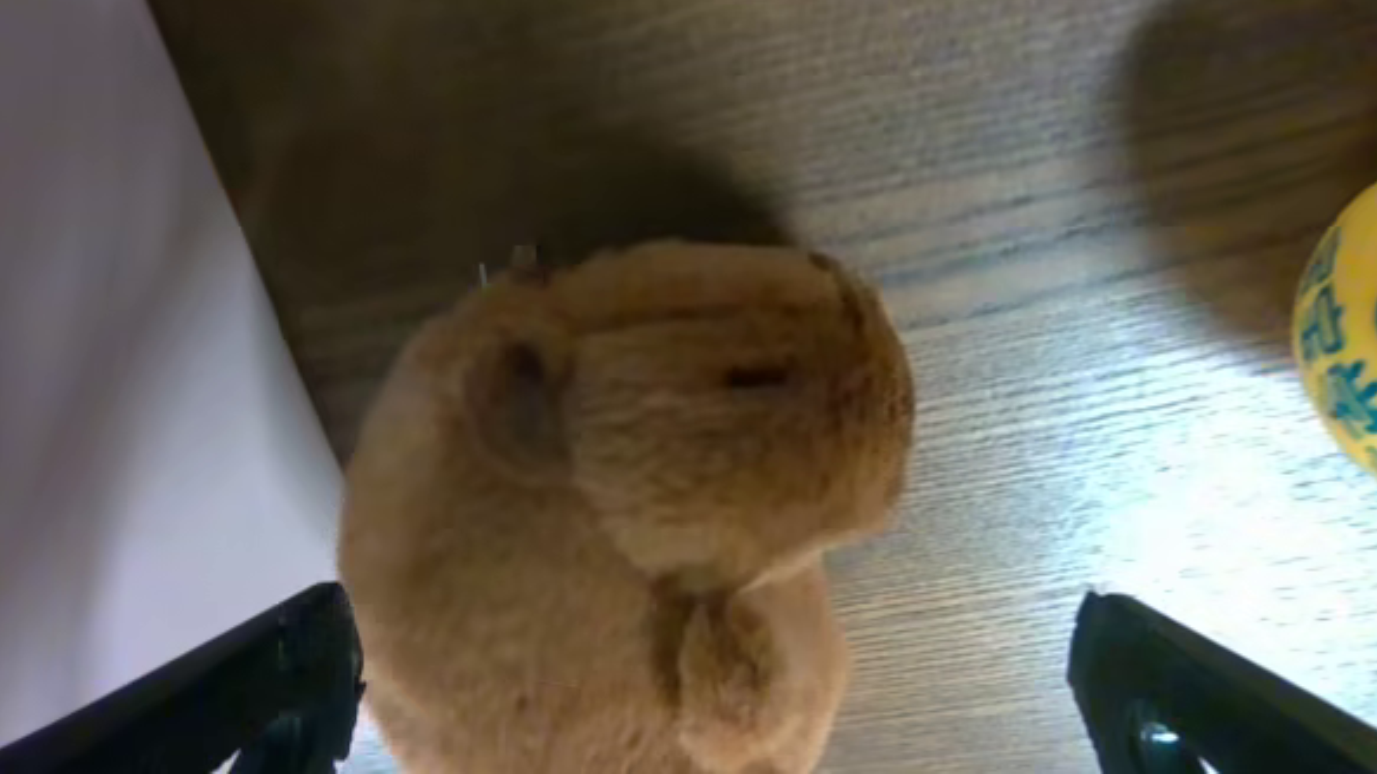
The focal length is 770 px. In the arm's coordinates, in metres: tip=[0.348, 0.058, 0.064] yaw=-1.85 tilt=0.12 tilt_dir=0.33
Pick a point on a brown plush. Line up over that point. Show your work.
Brown plush: pixel (634, 442)
Spot straight below the gripper: (727, 592)
Error right in the picture ~ -0.012 m
Error up in the picture ~ 0.020 m
Picture right, in the arm's axes = (cos(yaw), sin(yaw)) = (cos(-1.85), sin(-1.85)) = (-0.276, -0.961)
Picture up, in the arm's axes = (-sin(yaw), cos(yaw)) = (0.961, -0.276)
Move = error right * picture right + error up * picture up = -0.012 * (-0.276, -0.961) + 0.020 * (0.961, -0.276) = (0.023, 0.006) m
Target = tip + move = (0.348, 0.058) + (0.023, 0.006) = (0.371, 0.064) m
Length of the move = sqrt(0.023**2 + 0.006**2) = 0.024 m
Lined up before moving (within 0.02 m)? 0.024 >= 0.02, so no
